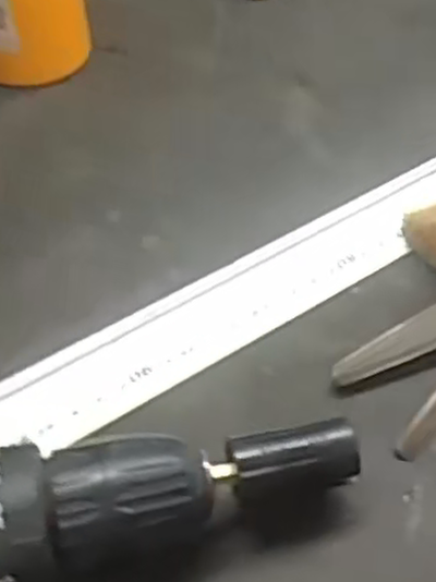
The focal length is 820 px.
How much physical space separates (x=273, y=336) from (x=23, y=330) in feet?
0.329

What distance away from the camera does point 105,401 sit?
311 mm

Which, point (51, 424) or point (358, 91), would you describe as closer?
point (51, 424)

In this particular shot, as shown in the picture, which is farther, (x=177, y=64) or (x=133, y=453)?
(x=177, y=64)

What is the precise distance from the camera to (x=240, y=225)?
36.4 centimetres

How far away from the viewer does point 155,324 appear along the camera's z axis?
1.073 ft

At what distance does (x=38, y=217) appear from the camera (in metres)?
0.369

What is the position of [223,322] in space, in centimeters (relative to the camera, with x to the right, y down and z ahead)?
(0.3, 1.2, 33.0)

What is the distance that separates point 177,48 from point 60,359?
0.203 metres

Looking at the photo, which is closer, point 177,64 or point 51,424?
point 51,424

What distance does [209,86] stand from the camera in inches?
16.58

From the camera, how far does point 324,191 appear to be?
37.2 centimetres

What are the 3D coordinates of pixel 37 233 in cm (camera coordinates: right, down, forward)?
(-7.8, -2.5, 36.4)

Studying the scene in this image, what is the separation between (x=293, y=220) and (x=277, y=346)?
68 millimetres

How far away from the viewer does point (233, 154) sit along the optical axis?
15.48 inches

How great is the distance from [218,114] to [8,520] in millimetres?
234

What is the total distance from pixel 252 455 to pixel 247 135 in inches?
7.26

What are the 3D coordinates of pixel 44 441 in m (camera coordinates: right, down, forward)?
(-0.063, 0.055, 0.303)

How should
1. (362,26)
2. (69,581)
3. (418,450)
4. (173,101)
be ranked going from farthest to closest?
1. (362,26)
2. (173,101)
3. (418,450)
4. (69,581)

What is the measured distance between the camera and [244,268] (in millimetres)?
346

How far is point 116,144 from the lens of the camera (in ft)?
1.297

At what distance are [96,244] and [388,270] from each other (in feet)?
0.416

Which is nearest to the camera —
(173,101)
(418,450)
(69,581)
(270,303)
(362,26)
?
(69,581)
